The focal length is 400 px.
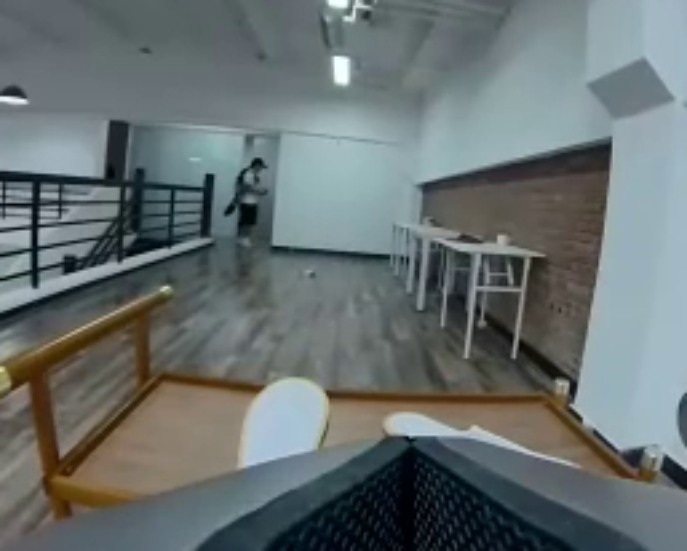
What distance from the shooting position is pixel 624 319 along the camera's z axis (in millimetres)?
1396

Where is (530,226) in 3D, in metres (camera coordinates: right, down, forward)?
(1.342, -0.348, 2.690)

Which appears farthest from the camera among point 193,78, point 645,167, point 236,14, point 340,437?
point 193,78

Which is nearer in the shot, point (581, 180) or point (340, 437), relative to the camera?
point (340, 437)

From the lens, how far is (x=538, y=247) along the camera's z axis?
255.6 centimetres

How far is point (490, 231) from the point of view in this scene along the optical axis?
136.68 inches

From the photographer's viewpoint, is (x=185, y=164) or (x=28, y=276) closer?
(x=28, y=276)

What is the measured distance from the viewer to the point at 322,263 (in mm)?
5924

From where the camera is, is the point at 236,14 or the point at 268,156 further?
the point at 268,156

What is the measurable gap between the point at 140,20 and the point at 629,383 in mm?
6217

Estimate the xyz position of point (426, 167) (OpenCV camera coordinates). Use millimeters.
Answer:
(1154, -1534, 5480)

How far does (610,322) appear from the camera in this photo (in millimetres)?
1479

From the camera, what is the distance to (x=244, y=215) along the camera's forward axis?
572.0cm

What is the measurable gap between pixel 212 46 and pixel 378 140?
2729 mm

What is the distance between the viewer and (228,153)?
18.230ft

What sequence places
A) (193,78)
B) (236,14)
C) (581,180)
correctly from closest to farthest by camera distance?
(581,180), (236,14), (193,78)

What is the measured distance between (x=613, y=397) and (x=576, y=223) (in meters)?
1.103

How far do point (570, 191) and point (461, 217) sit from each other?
216.4 centimetres

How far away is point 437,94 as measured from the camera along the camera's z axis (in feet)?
17.266

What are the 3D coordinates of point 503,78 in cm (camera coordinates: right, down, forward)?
(130.9, -164.3, 295.5)

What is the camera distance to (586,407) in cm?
159.2

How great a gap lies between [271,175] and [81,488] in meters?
5.655

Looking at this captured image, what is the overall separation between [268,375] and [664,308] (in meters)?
1.890
